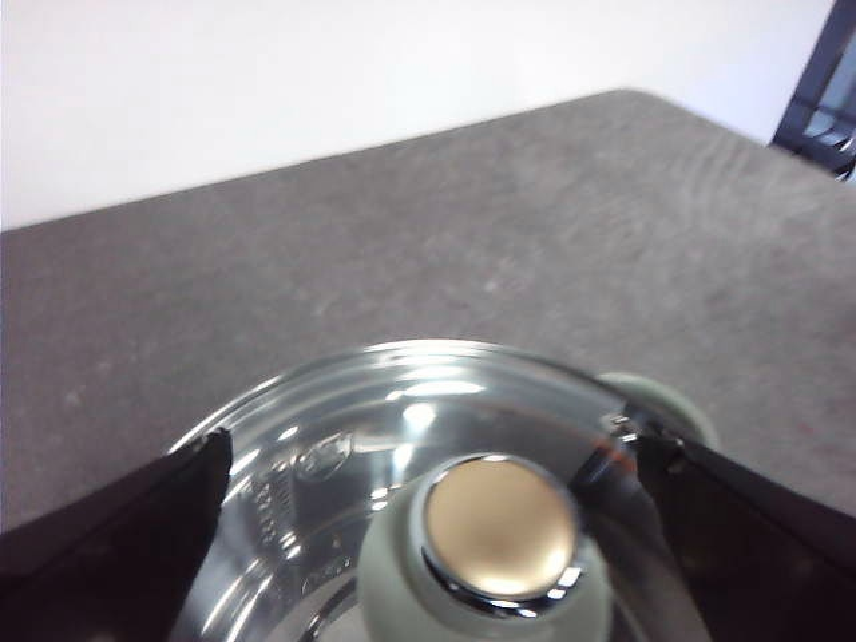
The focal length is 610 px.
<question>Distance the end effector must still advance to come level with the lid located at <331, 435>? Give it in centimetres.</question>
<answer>approximately 11.9 centimetres</answer>
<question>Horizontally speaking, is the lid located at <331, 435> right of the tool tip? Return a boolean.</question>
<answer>false</answer>
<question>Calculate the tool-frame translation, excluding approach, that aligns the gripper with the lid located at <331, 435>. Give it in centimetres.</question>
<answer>left: 4.7 centimetres, down: 6.9 centimetres</answer>
